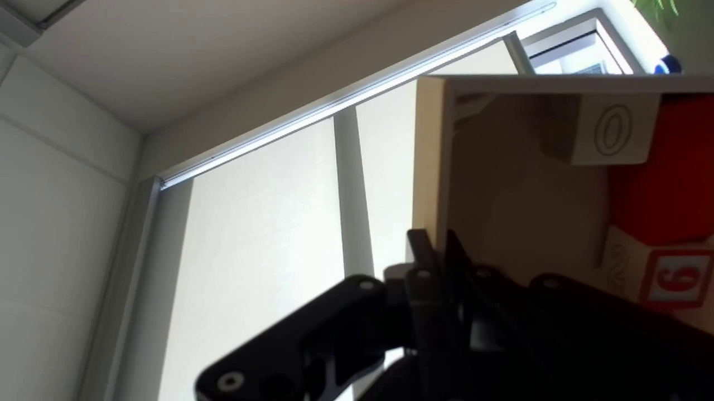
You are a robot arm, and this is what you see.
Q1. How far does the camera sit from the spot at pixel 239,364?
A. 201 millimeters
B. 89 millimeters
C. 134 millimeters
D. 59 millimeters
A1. B. 89 millimeters

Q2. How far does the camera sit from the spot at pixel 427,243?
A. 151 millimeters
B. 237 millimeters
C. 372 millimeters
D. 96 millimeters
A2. A. 151 millimeters

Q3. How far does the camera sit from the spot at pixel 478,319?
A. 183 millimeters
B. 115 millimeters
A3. B. 115 millimeters

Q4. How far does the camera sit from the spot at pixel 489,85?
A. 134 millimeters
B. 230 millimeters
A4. A. 134 millimeters

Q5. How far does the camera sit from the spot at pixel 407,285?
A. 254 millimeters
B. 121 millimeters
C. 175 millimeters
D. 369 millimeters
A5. B. 121 millimeters

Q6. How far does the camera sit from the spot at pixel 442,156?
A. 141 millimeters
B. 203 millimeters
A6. A. 141 millimeters

